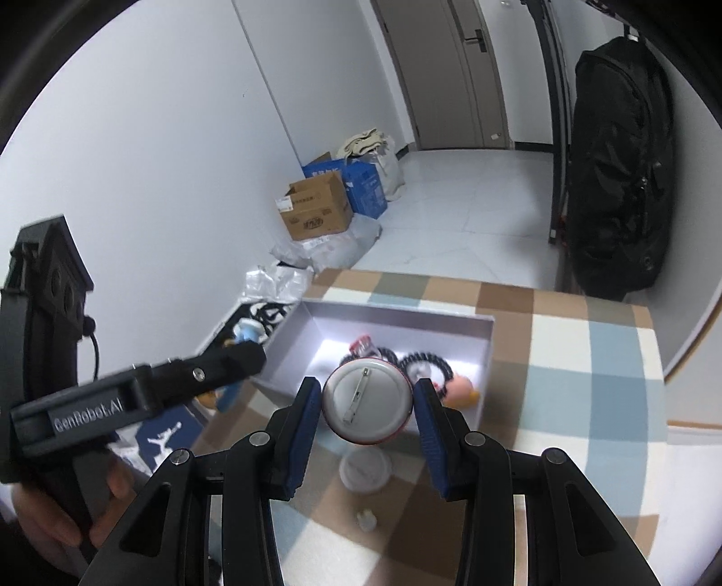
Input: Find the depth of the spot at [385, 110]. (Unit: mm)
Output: It's 1768 mm away.
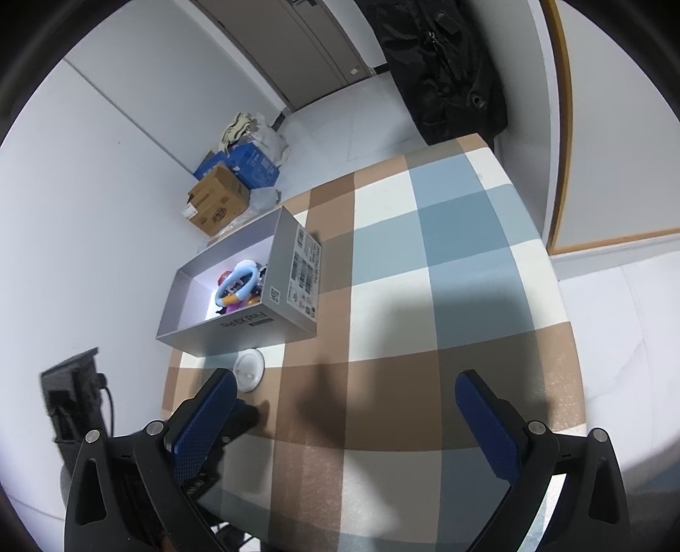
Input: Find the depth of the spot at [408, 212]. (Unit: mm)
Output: It's 218 mm away.
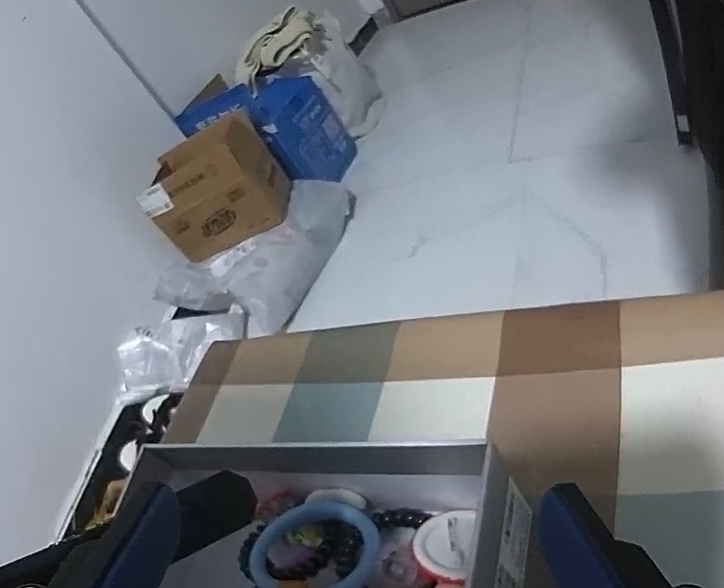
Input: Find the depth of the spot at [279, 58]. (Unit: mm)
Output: It's 1292 mm away.
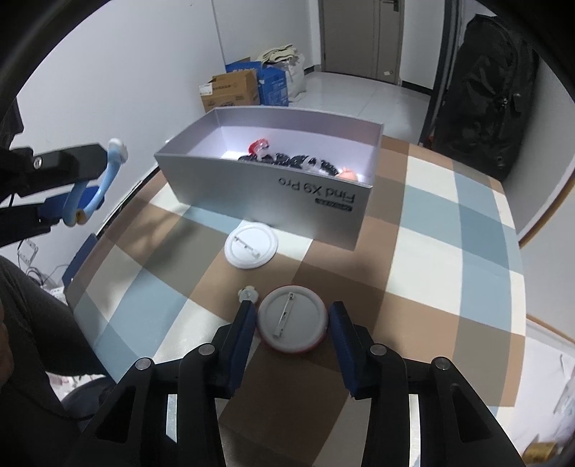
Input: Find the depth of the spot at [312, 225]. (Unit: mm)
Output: It's 155 mm away.
